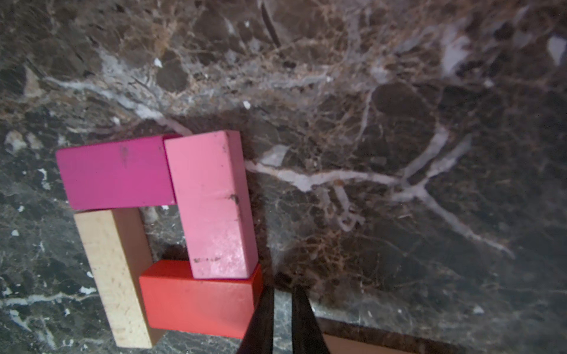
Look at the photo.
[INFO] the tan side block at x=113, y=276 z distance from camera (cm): 10.4
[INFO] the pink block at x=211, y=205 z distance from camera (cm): 8.5
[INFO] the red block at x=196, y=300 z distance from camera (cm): 9.5
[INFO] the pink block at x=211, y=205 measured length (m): 0.060
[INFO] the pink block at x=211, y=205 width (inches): 1.2
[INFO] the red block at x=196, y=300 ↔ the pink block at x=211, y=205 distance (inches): 1.8
